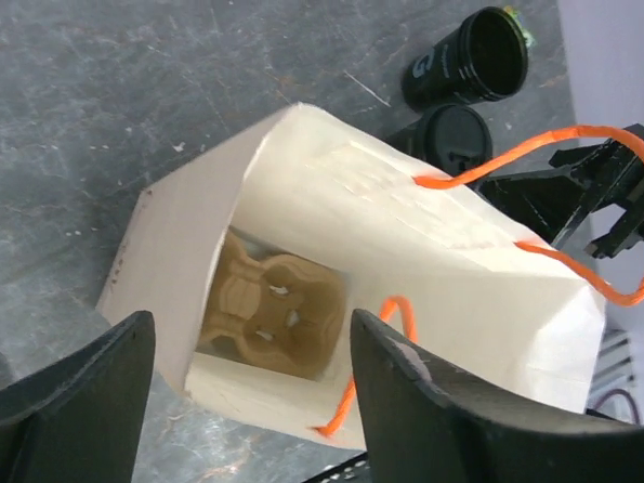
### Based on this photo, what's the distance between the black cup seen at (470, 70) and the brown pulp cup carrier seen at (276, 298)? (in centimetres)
Approximately 28.5 centimetres

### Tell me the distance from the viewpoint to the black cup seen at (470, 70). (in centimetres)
Approximately 44.2 centimetres

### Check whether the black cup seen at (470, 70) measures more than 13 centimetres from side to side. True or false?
False

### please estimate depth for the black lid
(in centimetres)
Approximately 43.6 centimetres

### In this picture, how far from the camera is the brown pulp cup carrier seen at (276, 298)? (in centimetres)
Approximately 45.4 centimetres

